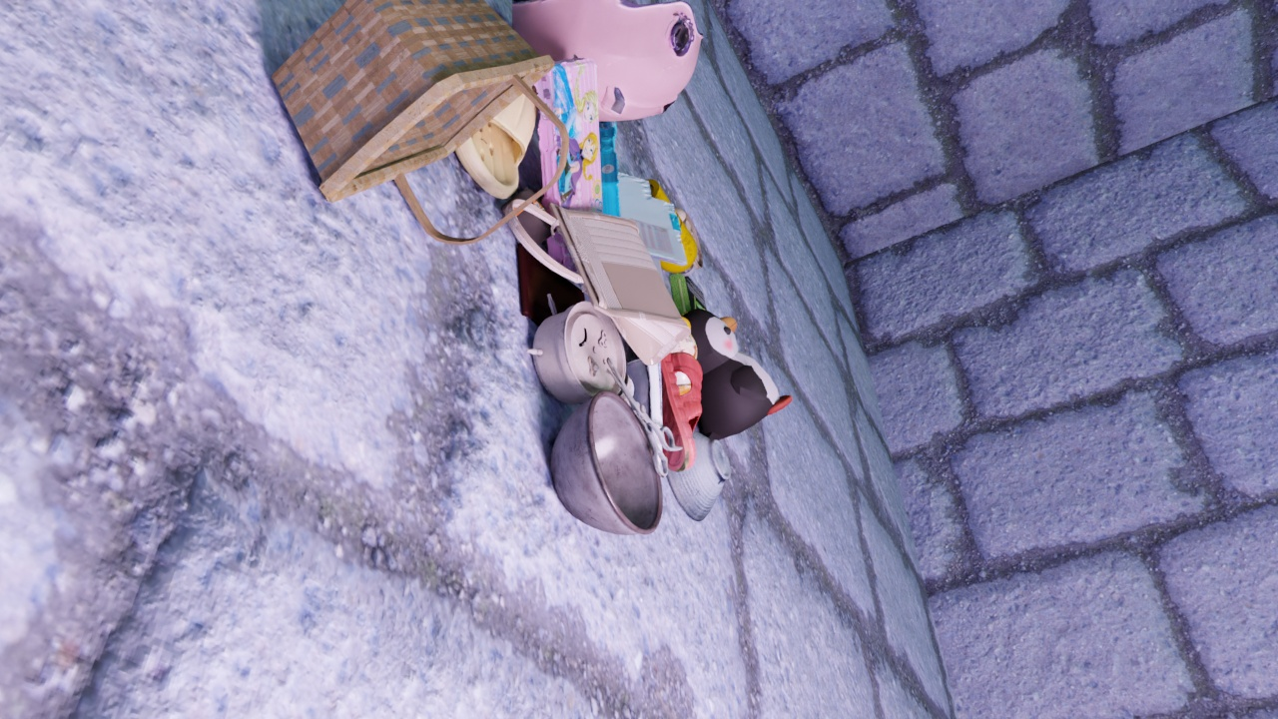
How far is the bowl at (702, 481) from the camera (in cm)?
120.1
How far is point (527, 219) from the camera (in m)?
0.97
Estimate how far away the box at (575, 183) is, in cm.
105.2
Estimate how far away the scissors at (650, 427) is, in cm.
94.6
